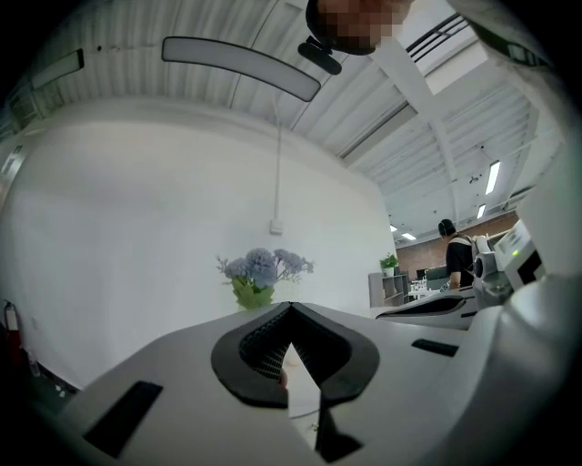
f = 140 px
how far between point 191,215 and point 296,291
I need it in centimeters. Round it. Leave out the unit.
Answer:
79
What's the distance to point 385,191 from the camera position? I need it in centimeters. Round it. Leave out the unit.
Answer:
247
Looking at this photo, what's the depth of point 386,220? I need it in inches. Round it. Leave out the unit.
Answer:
76
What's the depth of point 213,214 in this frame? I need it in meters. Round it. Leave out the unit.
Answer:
0.75
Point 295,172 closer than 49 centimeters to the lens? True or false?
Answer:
false
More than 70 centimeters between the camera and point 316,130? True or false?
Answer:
true
